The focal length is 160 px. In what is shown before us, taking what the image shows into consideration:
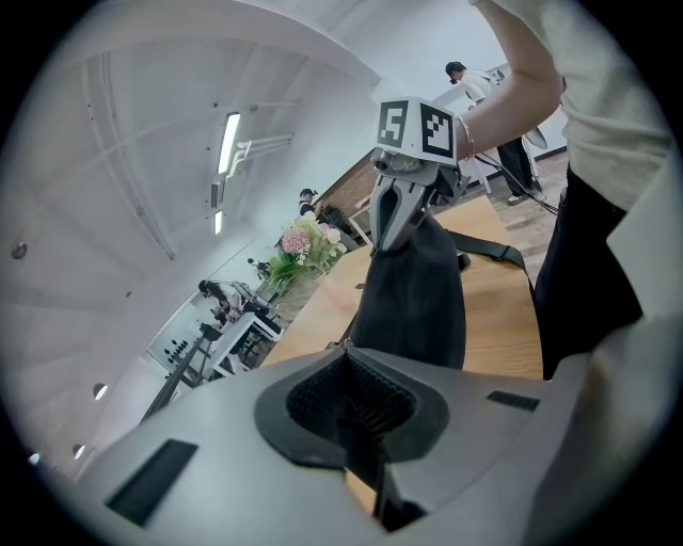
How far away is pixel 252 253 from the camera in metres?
5.016

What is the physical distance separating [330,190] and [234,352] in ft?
12.904

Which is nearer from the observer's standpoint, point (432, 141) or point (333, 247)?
point (432, 141)

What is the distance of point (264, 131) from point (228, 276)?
13.879ft

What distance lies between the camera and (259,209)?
4.491m

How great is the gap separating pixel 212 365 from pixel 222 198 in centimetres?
327.3

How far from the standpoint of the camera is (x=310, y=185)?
3376mm

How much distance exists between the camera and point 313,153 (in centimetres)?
282.0

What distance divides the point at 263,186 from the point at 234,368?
438.1 cm

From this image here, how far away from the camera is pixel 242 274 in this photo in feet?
15.758

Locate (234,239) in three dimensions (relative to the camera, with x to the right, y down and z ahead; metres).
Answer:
(-3.598, -1.068, 4.753)

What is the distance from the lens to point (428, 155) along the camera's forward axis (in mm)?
127

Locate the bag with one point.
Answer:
(415, 299)

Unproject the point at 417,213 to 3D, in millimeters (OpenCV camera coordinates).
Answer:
(93, -70, 180)

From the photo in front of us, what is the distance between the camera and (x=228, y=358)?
233.1 cm

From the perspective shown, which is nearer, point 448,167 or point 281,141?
point 448,167

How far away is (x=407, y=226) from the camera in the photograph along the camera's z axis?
7.43 inches
